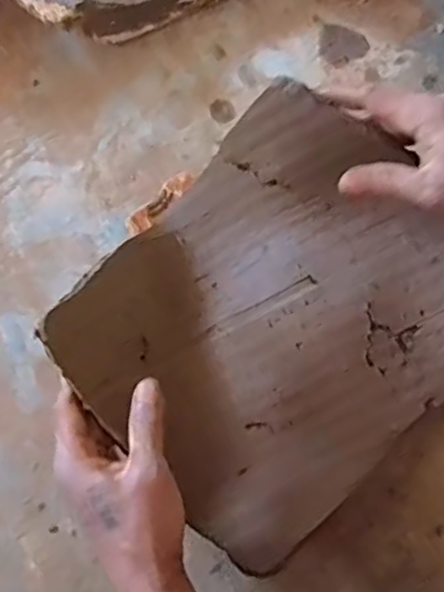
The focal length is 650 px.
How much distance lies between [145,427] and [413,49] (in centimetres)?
42.7

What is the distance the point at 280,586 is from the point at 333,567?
0.142ft

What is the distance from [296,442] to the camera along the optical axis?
0.481 metres

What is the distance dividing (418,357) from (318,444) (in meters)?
0.098

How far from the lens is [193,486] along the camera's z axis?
1.529 ft

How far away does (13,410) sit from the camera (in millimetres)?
552

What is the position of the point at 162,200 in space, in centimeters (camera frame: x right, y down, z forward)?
(-4.9, -8.0, 53.8)

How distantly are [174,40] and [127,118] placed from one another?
9.2 cm

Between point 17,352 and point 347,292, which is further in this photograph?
point 17,352

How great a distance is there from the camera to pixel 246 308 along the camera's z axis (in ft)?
1.639

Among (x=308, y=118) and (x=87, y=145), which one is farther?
(x=87, y=145)

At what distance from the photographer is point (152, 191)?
57.3cm

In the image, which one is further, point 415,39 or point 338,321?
point 415,39

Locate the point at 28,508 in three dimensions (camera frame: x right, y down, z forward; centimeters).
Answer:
(-15.3, 16.7, 53.6)

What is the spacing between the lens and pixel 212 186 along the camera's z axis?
1.672 feet

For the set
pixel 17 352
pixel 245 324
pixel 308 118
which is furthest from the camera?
pixel 17 352

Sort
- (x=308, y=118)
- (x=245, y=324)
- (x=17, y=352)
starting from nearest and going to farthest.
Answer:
(x=308, y=118), (x=245, y=324), (x=17, y=352)

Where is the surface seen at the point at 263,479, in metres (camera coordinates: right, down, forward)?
(0.030, 0.130, 0.475)

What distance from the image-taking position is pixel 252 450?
0.477 m

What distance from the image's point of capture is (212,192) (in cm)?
51.1

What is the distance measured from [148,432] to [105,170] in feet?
0.888

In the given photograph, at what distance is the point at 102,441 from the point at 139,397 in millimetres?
42

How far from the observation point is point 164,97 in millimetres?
592
